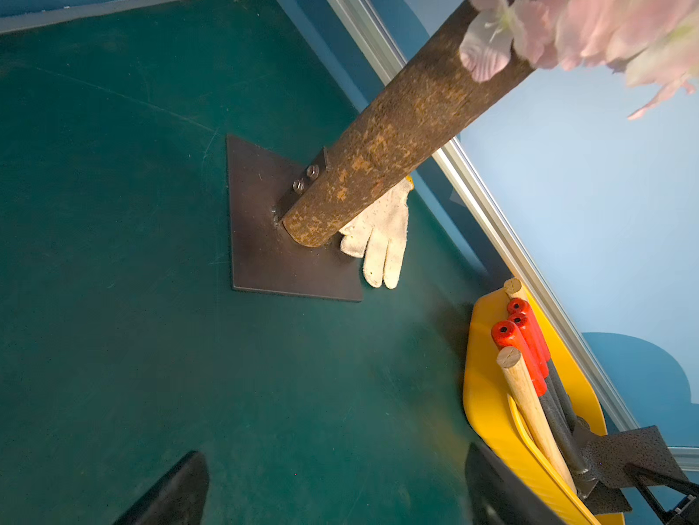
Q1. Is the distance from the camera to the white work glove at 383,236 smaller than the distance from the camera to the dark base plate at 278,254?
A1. no

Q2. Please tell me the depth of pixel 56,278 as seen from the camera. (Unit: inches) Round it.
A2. I'd estimate 6 inches.

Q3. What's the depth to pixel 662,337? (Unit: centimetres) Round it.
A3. The camera is 51 centimetres from pixel 662,337.

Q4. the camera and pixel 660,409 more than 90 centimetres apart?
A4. no

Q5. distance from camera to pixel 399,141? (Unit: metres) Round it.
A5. Its depth is about 0.19 metres.

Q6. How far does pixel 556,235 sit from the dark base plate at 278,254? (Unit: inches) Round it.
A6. That's roughly 18 inches.

